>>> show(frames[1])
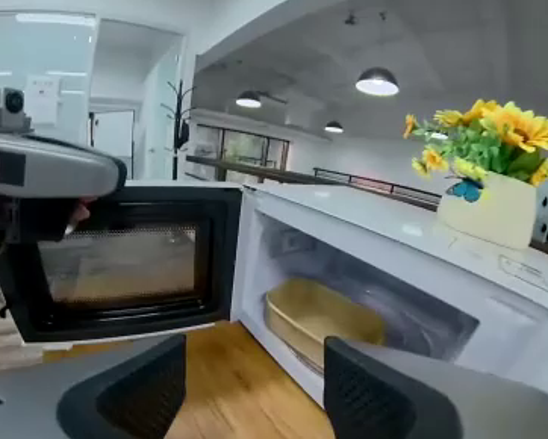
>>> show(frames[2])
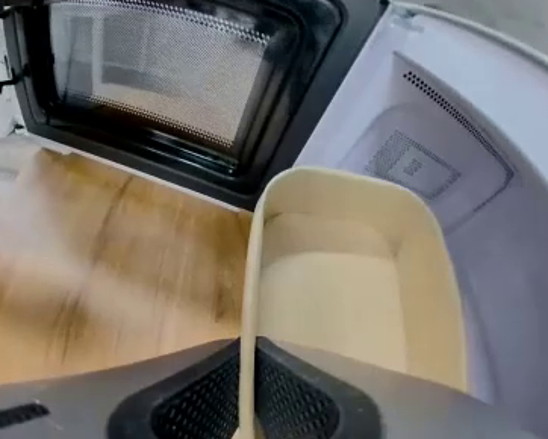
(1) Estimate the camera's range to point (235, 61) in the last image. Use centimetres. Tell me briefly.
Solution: Somewhere near 15.5 centimetres.
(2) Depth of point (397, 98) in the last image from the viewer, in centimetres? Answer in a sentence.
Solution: It's 14.5 centimetres away.
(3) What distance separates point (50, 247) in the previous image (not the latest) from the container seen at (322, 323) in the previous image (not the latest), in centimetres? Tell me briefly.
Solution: Best guess: 39.3 centimetres.
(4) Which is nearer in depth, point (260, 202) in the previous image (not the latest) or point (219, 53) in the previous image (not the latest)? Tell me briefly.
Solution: Going with point (260, 202) in the previous image (not the latest).
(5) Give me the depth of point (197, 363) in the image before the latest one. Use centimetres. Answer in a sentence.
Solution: I'd say 29.6 centimetres.
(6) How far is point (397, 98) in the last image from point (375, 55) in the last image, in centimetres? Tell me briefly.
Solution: 3.5 centimetres
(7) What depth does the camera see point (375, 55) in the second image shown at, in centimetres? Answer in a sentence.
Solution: That's 12.7 centimetres.
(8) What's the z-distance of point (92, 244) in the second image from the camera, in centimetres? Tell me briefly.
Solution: Roughly 19.2 centimetres.
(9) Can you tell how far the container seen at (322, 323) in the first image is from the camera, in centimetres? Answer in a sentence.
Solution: The container seen at (322, 323) in the first image sits about 33.7 centimetres away.
